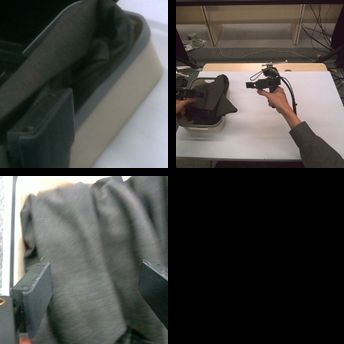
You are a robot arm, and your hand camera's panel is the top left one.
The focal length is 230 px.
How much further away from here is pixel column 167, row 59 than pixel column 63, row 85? 7.0 centimeters
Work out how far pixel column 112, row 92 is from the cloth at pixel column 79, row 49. 6.1 centimeters
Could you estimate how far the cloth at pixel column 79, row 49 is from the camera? 25.8 centimeters
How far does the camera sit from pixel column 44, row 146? 7.2 centimeters
